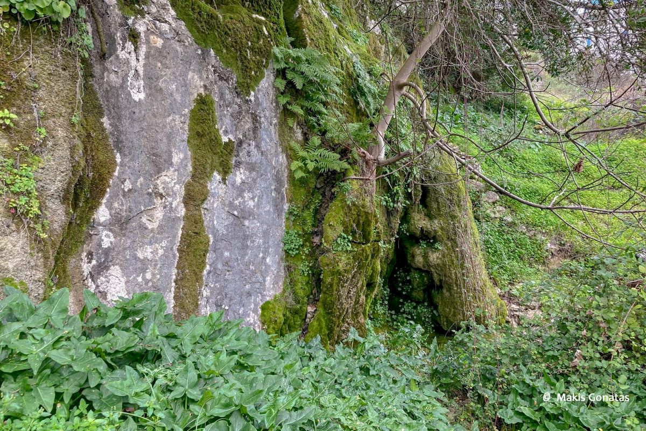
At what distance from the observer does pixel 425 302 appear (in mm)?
7461

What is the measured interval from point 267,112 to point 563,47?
5.01 meters

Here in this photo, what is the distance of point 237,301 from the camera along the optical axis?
3959 mm

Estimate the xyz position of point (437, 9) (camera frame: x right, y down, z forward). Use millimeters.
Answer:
(1259, -2270, 3652)

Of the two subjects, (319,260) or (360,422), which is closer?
(360,422)

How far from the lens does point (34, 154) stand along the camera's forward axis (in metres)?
2.52

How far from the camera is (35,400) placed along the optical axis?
1572 millimetres

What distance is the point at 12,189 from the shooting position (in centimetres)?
238

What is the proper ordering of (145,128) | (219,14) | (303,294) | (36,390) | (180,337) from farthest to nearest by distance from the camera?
(303,294) → (219,14) → (145,128) → (180,337) → (36,390)

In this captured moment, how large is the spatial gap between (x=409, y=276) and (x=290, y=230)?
13.1 ft

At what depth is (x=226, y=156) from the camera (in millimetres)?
3914

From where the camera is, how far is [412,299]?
24.7 ft

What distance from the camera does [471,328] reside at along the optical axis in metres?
4.45

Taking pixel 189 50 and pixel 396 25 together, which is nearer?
pixel 189 50

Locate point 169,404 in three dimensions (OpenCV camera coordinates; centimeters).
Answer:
(-82, 101, 177)

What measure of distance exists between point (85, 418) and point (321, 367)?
76.3 inches

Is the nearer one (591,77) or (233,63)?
(233,63)

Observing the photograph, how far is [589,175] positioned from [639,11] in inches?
393

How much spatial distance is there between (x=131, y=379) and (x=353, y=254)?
3.42 metres

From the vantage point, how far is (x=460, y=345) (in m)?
4.59

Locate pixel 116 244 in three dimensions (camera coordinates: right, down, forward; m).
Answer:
(-1.92, 0.27, 3.09)

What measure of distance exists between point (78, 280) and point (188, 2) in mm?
3010

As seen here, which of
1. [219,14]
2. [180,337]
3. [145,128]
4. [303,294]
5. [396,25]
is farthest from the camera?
[396,25]
